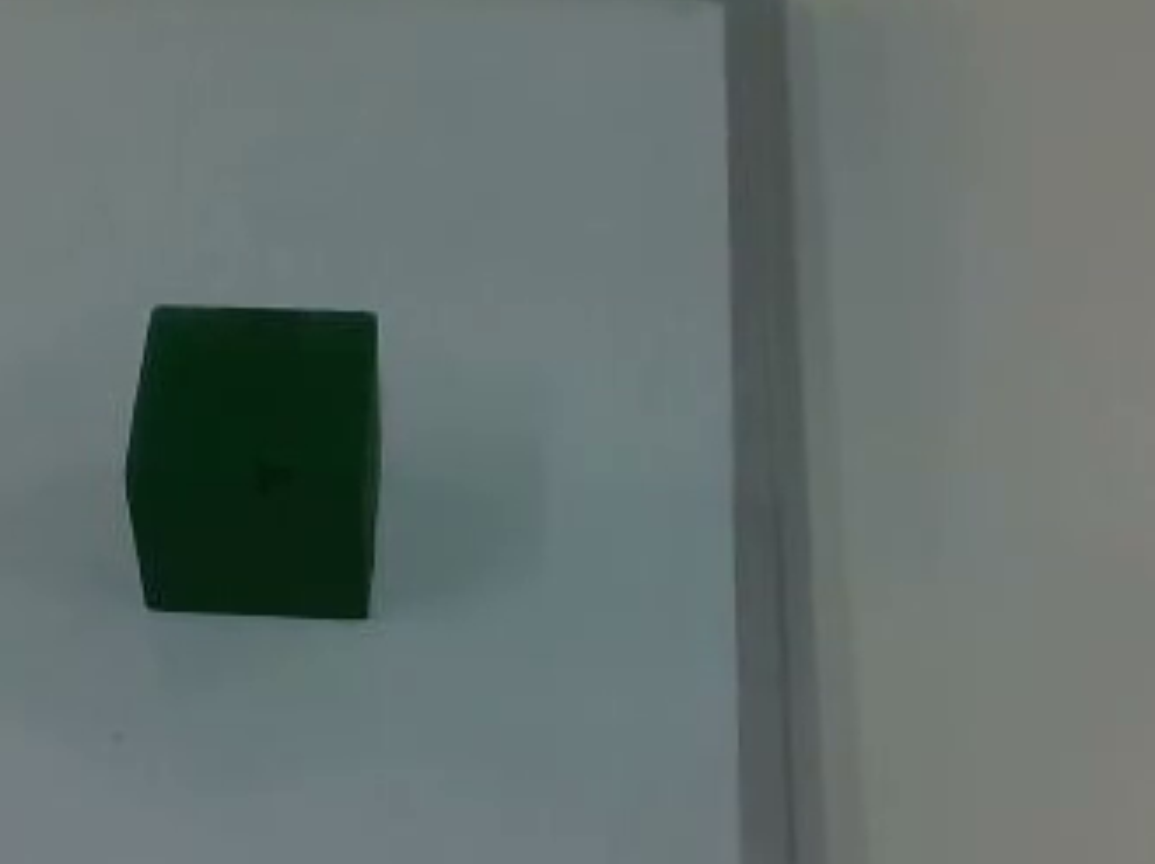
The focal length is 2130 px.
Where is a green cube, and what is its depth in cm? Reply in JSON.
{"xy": [257, 400], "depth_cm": 43.4}
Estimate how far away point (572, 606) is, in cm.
46.3
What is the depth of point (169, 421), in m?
0.432
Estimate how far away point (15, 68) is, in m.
0.592
